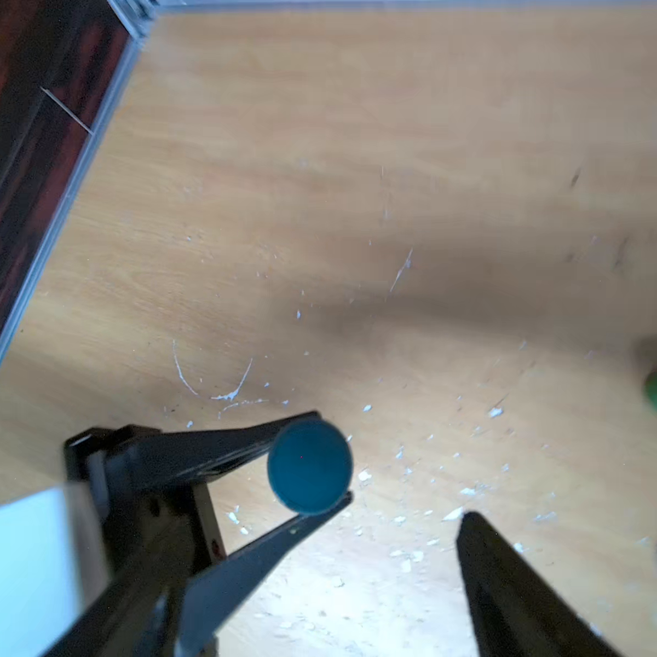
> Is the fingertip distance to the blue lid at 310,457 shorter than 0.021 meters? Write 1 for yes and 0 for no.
0
